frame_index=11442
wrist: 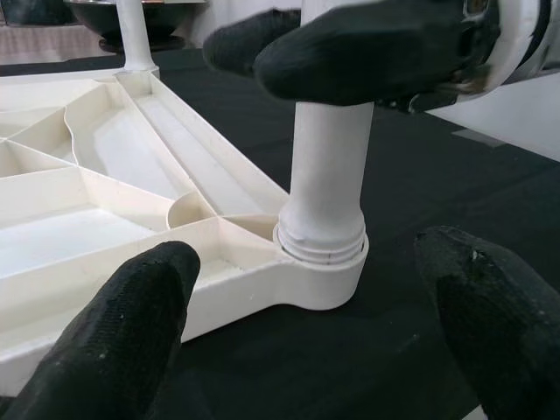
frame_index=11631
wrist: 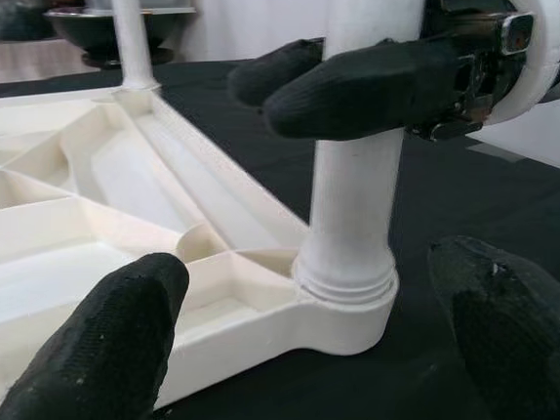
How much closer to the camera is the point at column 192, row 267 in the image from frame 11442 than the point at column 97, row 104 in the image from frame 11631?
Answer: 355 millimetres
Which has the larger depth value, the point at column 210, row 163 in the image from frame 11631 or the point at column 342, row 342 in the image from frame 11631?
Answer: The point at column 210, row 163 in the image from frame 11631
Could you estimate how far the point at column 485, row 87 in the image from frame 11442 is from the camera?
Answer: About 121 millimetres
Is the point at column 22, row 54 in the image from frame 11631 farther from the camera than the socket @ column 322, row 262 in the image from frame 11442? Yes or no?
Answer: Yes
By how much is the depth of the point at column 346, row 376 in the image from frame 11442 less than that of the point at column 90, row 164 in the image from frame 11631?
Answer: 178 millimetres
